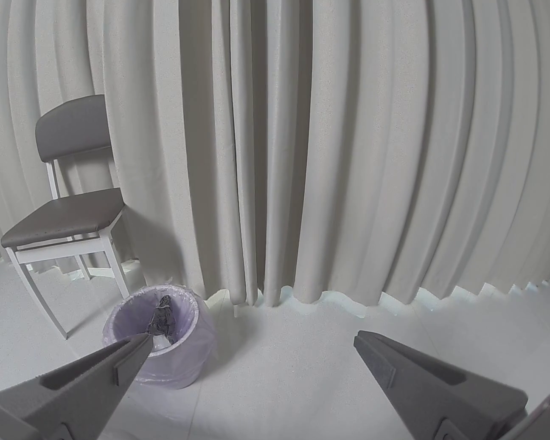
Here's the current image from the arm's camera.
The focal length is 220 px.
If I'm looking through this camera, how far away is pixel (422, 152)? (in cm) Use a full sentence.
By my estimate, pixel (422, 152) is 56.8cm from the camera.
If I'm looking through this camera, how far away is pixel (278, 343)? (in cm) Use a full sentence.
By my estimate, pixel (278, 343) is 66.9cm from the camera.
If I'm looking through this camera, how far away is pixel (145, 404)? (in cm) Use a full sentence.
By my estimate, pixel (145, 404) is 42.1cm from the camera.
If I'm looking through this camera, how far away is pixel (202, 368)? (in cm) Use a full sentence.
By my estimate, pixel (202, 368) is 56.2cm from the camera.
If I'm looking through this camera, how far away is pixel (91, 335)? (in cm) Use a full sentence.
By my estimate, pixel (91, 335) is 57.7cm from the camera.
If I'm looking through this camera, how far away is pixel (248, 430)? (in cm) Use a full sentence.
By my estimate, pixel (248, 430) is 41.2cm from the camera.
